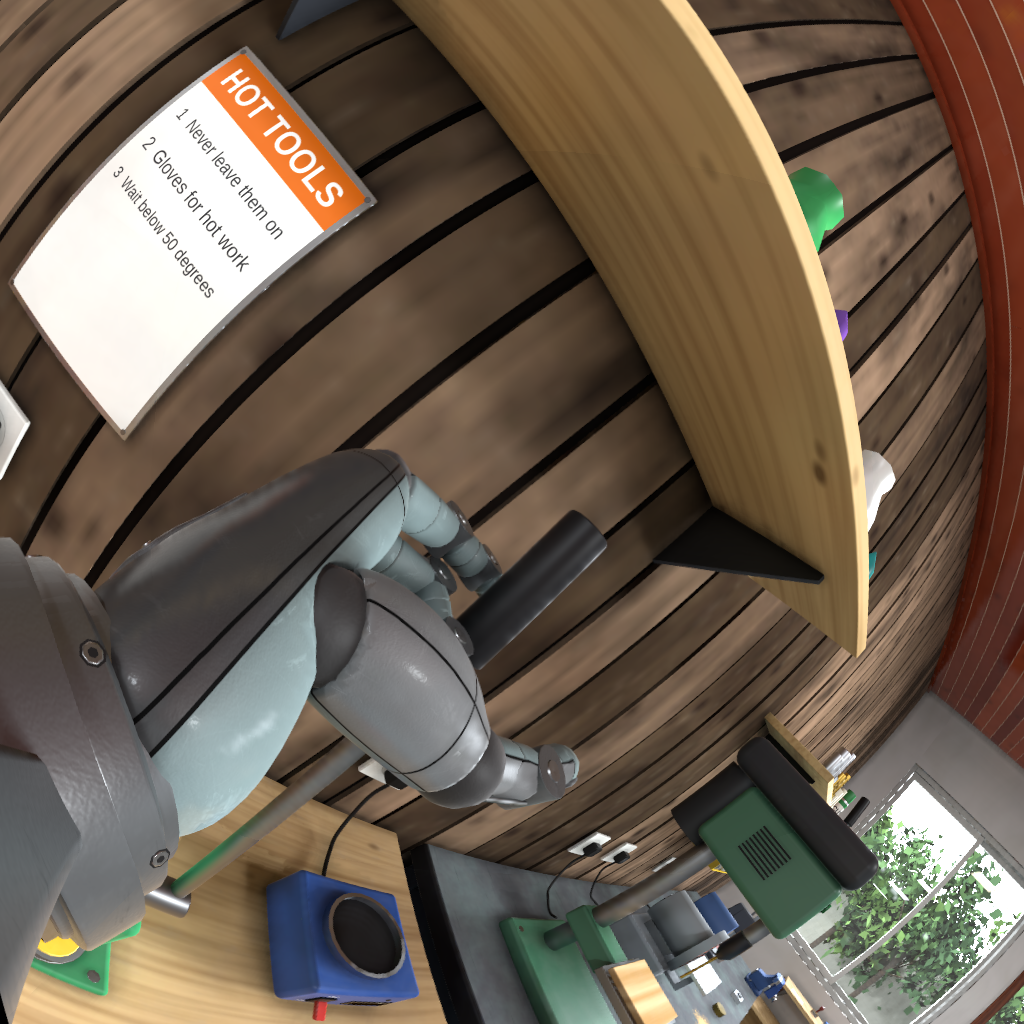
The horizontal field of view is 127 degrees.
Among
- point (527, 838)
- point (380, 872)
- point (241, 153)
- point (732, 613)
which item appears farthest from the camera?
point (527, 838)

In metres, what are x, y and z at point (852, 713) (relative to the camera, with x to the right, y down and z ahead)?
(1.272, 0.753, 1.274)

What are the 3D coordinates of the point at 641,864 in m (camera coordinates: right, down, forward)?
(0.411, 1.118, 1.120)

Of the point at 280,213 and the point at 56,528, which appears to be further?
the point at 56,528

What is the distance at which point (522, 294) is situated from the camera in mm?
394

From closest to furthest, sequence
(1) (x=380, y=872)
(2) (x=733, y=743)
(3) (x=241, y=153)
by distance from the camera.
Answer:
(3) (x=241, y=153)
(1) (x=380, y=872)
(2) (x=733, y=743)

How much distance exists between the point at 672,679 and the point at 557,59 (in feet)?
2.62

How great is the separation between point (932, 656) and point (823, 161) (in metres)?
2.50

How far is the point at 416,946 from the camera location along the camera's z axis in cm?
44.1

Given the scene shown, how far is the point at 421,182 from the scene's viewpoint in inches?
12.75

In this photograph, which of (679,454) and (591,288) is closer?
(591,288)

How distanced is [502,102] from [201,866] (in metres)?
0.59

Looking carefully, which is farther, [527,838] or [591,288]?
[527,838]

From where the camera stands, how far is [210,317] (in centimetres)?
30.3

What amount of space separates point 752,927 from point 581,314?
92.6 cm

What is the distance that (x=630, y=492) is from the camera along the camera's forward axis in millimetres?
519

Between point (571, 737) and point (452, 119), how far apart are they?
0.82 m

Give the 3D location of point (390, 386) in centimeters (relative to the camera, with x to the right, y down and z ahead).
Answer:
(-10.8, -11.2, 39.1)

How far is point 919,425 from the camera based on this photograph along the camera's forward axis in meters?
0.72

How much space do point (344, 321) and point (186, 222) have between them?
17.6 centimetres

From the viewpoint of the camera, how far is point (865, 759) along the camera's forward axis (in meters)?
1.93

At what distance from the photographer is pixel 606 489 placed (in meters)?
0.51

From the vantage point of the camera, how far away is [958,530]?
1.08 m
